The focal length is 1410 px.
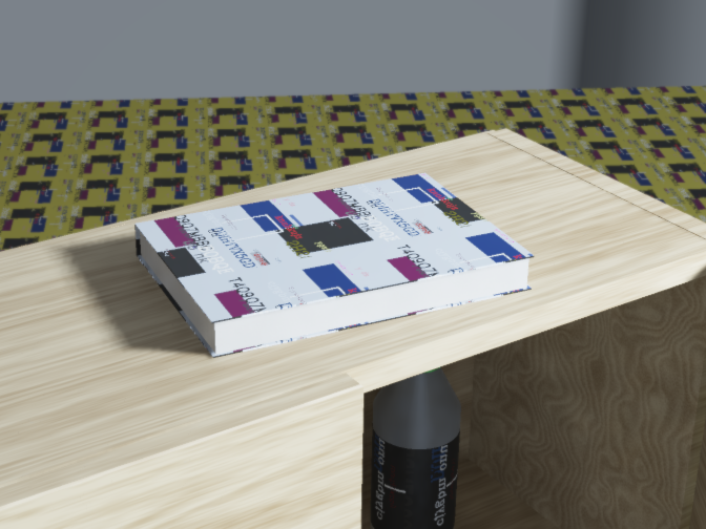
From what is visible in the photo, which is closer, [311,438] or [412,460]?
[311,438]

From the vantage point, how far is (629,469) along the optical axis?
0.89 m

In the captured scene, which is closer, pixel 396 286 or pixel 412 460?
pixel 396 286

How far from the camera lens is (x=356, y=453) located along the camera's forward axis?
0.66 m

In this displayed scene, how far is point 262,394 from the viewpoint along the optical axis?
2.086 ft

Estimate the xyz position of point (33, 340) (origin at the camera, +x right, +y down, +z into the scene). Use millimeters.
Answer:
(-154, 37, 676)

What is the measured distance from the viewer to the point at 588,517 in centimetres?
93.9

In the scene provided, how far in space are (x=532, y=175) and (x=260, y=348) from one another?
266 mm

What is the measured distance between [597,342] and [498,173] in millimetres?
124

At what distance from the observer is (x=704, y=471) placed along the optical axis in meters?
0.83

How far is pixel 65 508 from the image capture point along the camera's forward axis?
0.57 metres

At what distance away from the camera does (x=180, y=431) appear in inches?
23.91

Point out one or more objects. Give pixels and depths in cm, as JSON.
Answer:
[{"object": "bottle", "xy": [415, 453], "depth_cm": 89.5}, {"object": "book", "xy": [327, 261], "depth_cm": 71.3}]

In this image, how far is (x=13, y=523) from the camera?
562 mm

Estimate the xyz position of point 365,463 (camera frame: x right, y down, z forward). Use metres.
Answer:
(0.008, 0.138, 0.983)

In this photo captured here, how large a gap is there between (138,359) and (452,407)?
291 millimetres

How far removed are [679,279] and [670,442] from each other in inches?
5.06
